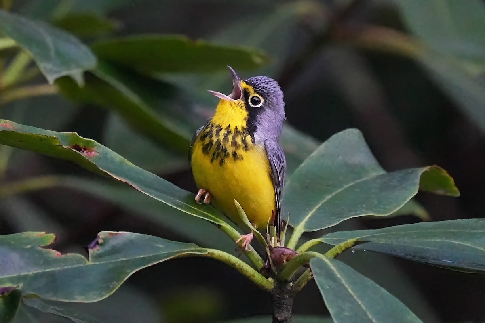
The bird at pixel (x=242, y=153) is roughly 5.2 cm across.
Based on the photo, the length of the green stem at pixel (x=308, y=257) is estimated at 3.7 cm.
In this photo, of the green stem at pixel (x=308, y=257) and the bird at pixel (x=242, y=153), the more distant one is the bird.
